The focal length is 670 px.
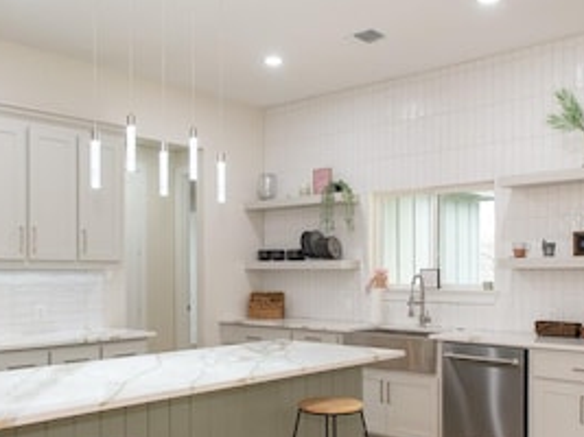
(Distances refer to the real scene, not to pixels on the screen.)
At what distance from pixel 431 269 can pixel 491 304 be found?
2.03 ft

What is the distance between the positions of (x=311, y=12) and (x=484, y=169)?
1.88 meters

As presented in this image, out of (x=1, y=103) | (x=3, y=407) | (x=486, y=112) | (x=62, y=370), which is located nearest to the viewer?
(x=3, y=407)

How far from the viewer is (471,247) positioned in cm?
560

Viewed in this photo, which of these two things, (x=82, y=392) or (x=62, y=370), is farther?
(x=62, y=370)

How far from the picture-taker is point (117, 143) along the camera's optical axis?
5.24 meters

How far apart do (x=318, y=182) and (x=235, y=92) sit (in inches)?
44.6

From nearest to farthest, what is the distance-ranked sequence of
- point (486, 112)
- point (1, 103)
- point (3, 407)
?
point (3, 407)
point (1, 103)
point (486, 112)

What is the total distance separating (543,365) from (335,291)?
227 centimetres

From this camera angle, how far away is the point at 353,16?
180 inches

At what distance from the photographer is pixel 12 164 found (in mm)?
4600

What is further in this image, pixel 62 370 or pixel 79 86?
pixel 79 86

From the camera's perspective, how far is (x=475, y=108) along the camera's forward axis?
5452 mm

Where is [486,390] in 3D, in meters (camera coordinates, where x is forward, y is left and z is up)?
(4.61, -1.35, -1.20)

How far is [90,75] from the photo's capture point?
548 cm

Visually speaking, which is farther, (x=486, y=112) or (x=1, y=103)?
(x=486, y=112)

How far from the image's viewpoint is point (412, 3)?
14.3 ft

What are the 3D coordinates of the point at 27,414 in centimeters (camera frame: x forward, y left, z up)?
(213, 86, -64)

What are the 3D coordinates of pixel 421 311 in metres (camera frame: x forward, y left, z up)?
(5.58, -1.08, -0.79)

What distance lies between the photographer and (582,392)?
13.7 feet

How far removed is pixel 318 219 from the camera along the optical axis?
21.2ft

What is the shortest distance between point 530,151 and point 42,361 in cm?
379

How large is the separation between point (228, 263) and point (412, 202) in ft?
6.08
